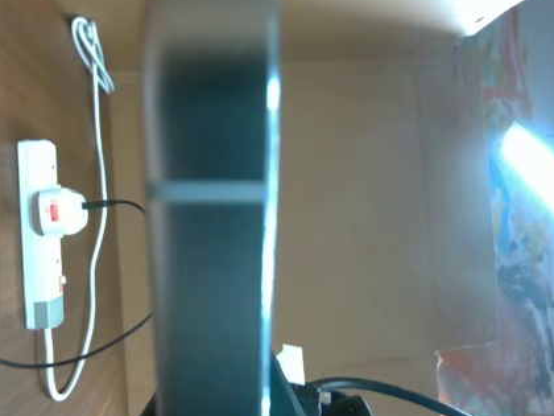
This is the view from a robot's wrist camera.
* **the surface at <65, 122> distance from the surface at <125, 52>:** 24.8 cm
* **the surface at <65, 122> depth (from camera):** 57.4 cm
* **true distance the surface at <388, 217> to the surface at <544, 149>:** 207.5 cm
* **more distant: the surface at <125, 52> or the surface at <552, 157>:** the surface at <552, 157>
